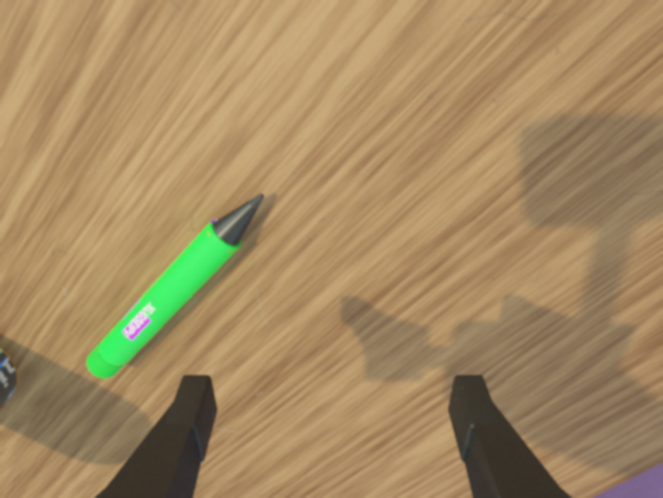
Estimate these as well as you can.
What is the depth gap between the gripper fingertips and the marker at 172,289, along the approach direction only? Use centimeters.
6.9 cm
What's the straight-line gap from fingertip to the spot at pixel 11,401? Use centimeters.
22.4 cm
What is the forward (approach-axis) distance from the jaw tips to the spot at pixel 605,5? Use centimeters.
9.0 cm
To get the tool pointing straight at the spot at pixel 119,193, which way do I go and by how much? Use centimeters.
9.0 cm to the left; 2.4 cm up
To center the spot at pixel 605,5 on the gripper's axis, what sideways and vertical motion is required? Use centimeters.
9.6 cm to the right; 9.4 cm up
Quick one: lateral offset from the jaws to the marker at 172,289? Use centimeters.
7.0 cm to the left
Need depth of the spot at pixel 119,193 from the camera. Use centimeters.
19.0 cm
